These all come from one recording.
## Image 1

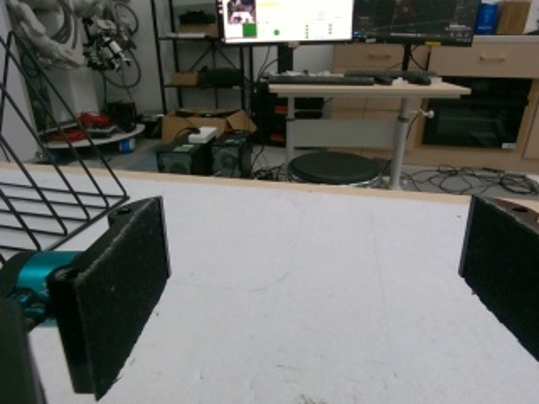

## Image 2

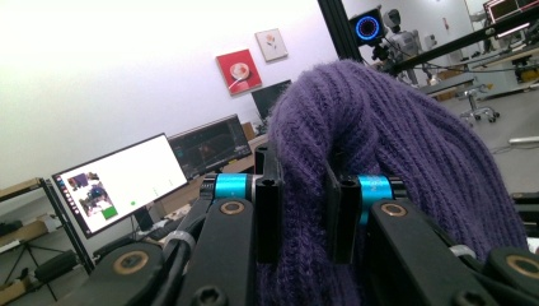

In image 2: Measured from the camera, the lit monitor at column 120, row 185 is 1530 mm away.
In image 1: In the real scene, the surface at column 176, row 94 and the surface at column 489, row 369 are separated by 3490 mm, point to point.
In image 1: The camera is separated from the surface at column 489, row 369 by 207 mm.
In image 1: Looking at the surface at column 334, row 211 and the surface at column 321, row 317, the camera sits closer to the surface at column 321, row 317.
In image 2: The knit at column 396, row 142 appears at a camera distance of 97 mm.
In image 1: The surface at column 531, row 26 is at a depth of 2194 mm.
